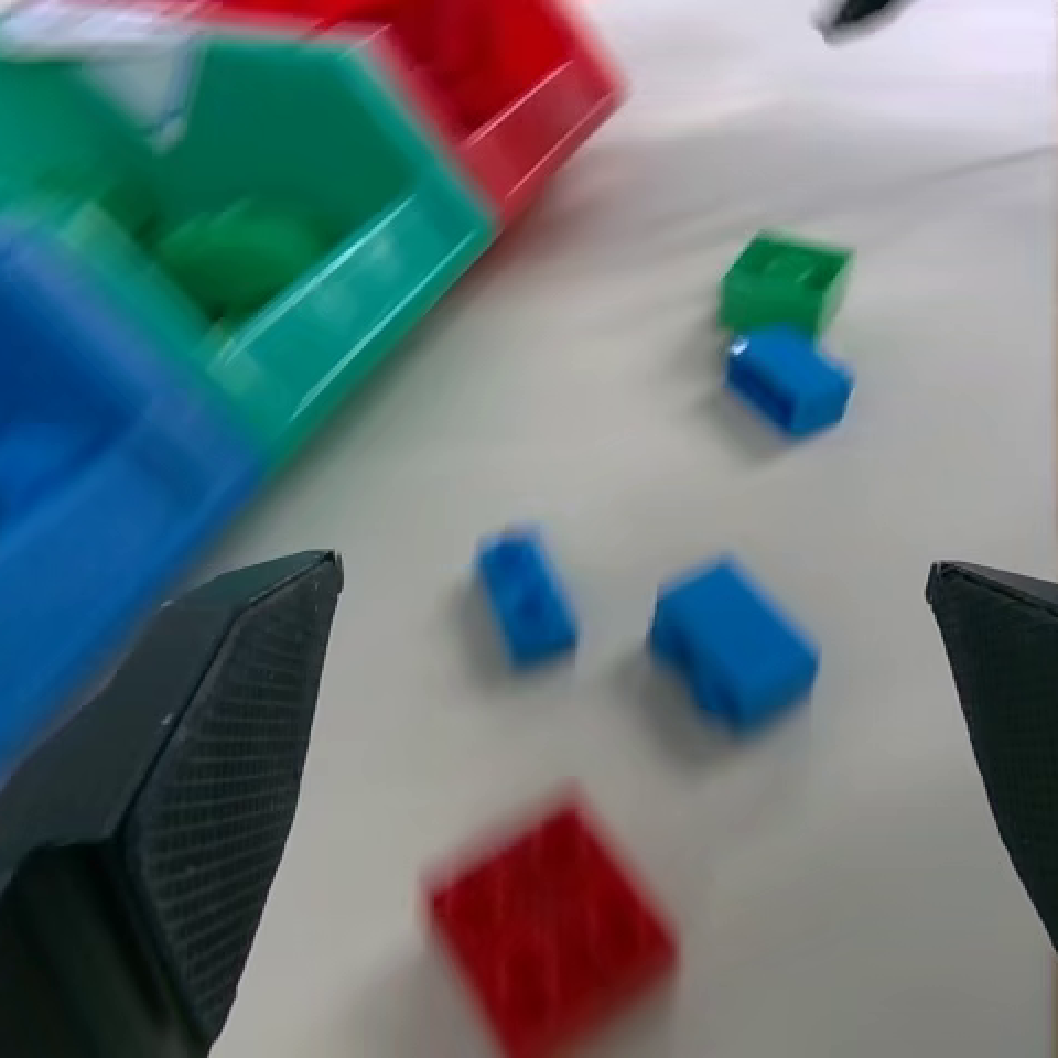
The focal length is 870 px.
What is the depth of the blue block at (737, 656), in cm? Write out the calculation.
Physical span ≈ 3.6 cm
Edge pixels: (669, 585), (787, 707)
Apparent span = √((787 − 669)² + (707 − 585)²) = 170 px
Distance = focal length × physical span / apparent span = 870 × 3.6 / 170 = 18.4 cm
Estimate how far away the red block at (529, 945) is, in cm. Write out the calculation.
Physical span ≈ 3.0 cm
Edge pixels: (466, 983), (635, 884)
Apparent span = √((635 − 466)² + (983 − 884)²) = 196 px
Distance = focal length × physical span / apparent span = 870 × 3.0 / 196 = 13.3 cm
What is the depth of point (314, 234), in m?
0.282
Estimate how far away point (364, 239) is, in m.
0.247
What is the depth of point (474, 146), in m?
0.276
